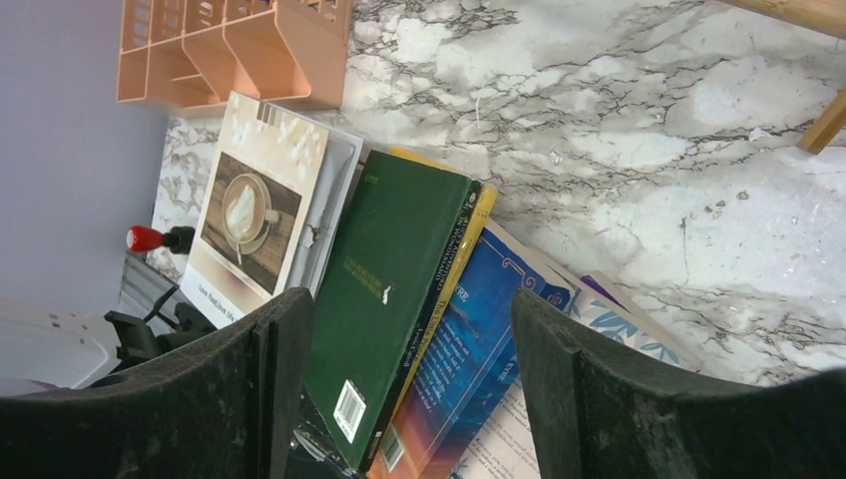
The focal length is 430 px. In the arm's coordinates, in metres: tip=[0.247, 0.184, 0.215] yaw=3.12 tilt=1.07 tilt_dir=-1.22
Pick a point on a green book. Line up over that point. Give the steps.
Green book: at (406, 219)
Where the gripper would land: (575, 286)
Error right in the picture ≈ -0.101 m
Error up in the picture ≈ 0.050 m
Picture right, in the arm's axes = (cos(yaw), sin(yaw)) = (cos(3.12), sin(3.12)) = (-1.000, 0.022)
Picture up, in the arm's axes = (-sin(yaw), cos(yaw)) = (-0.022, -1.000)
Move = error right × picture right + error up × picture up = -0.101 × (-1.000, 0.022) + 0.050 × (-0.022, -1.000) = (0.100, -0.052) m
New position = tip + move = (0.247, 0.184) + (0.100, -0.052) = (0.347, 0.132) m
Length of the move = √(0.100² + (-0.052)²) = 0.113 m
Lined up to begin with (within 0.02 m)? 0.113 ≥ 0.02, so no
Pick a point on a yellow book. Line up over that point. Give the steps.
Yellow book: at (486, 202)
Where the gripper would land: (575, 286)
Error right in the picture ≈ -0.038 m
Error up in the picture ≈ 0.057 m
Picture right, in the arm's axes = (cos(yaw), sin(yaw)) = (cos(3.12), sin(3.12)) = (-1.000, 0.022)
Picture up, in the arm's axes = (-sin(yaw), cos(yaw)) = (-0.022, -1.000)
Move = error right × picture right + error up × picture up = -0.038 × (-1.000, 0.022) + 0.057 × (-0.022, -1.000) = (0.037, -0.058) m
New position = tip + move = (0.247, 0.184) + (0.037, -0.058) = (0.284, 0.126) m
Length of the move = √(0.037² + (-0.058)²) = 0.069 m
Lined up to begin with (within 0.02 m)? 0.069 ≥ 0.02, so no
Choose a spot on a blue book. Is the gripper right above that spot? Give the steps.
Blue book: at (465, 376)
Where the gripper would land: (575, 286)
Error right in the picture ≈ -0.050 m
Error up in the picture ≈ -0.056 m
Picture right, in the arm's axes = (cos(yaw), sin(yaw)) = (cos(3.12), sin(3.12)) = (-1.000, 0.022)
Picture up, in the arm's axes = (-sin(yaw), cos(yaw)) = (-0.022, -1.000)
Move = error right × picture right + error up × picture up = -0.050 × (-1.000, 0.022) + (-0.056) × (-0.022, -1.000) = (0.051, 0.055) m
New position = tip + move = (0.247, 0.184) + (0.051, 0.055) = (0.298, 0.239) m
Length of the move = √(0.051² + 0.055²) = 0.075 m
Lined up (within 0.02 m)? 0.075 ≥ 0.02, so no
